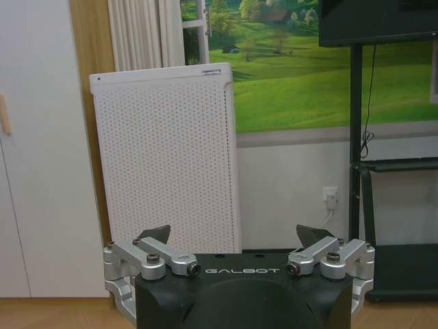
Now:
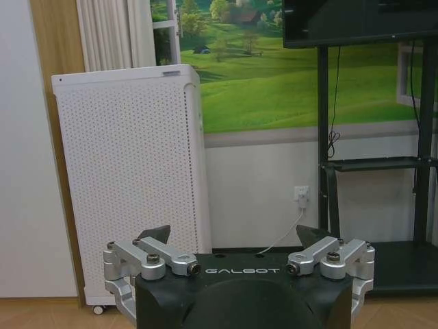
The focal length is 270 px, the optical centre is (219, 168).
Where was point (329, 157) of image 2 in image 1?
[362, 158]
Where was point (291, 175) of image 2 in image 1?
[320, 176]
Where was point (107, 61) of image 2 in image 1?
[137, 61]
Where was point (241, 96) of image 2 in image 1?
[270, 96]
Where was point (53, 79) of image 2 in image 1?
[91, 78]
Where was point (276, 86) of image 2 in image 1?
[306, 85]
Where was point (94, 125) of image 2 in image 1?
[131, 124]
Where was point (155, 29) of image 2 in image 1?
[184, 29]
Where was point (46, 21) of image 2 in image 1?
[83, 21]
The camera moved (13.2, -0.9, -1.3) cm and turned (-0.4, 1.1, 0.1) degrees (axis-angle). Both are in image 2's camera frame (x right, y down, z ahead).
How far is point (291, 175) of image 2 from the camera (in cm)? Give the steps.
Match in image 1: (320, 176)
Lens distortion: small
With the camera's turn undone = (320, 176) rotated by (0.4, -1.1, -0.1) degrees = (314, 174)
Disparity in x = 314 − 291 = 23 px
Pixels from centre = 314 − 219 = 95 px
Depth = (focal length × move right − pixels from centre × move ahead) / disparity = (270 × 13.2 − 95 × (-1.3)) / 23 = (3564 − (-123.5)) / 23 = 3687.5 / 23 = 160.3 cm
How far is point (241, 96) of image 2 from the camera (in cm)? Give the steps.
Match in image 1: (270, 96)
Lens distortion: small
With the camera's turn undone = (270, 96) rotated by (0.4, -1.1, -0.1) degrees = (265, 94)
Disparity in x = 265 − 241 = 24 px
Pixels from centre = 265 − 219 = 46 px
Depth = (focal length × move right − pixels from centre × move ahead) / disparity = (270 × 13.2 − 46 × (-1.3)) / 24 = (3564 − (-59.8)) / 24 = 3623.8 / 24 = 151.0 cm
